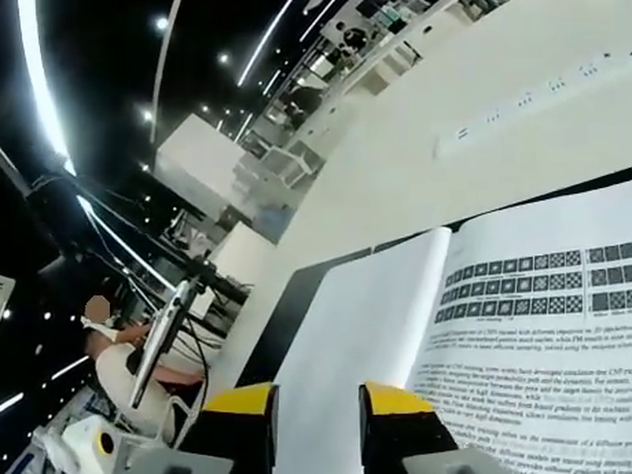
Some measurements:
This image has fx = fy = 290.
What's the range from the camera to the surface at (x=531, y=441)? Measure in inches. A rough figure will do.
3
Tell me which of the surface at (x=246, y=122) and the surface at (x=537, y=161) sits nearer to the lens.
surface at (x=537, y=161)
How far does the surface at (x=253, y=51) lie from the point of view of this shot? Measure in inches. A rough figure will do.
168
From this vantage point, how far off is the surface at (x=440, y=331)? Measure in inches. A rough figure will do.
6
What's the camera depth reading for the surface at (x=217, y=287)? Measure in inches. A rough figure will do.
26
